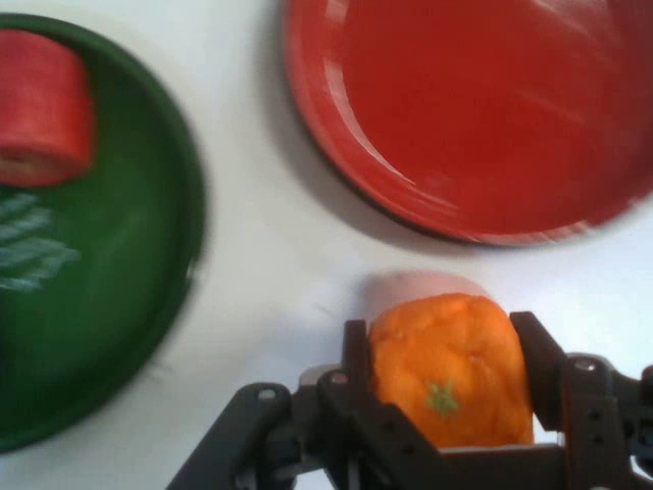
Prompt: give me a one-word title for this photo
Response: Grasp

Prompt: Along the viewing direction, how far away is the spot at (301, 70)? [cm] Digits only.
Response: 33.0

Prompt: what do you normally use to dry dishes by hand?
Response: a tea towel

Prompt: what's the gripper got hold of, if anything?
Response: an orange

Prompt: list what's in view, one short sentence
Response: There's a black gripper with an orange, a red dish, and a green dish with a red rounded object on it, all on a white surface.

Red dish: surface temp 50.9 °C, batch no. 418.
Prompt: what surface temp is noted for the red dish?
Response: 50.9 °C

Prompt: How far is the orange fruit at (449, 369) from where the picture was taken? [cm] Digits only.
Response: 15.5

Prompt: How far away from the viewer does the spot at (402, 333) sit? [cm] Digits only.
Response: 16.5

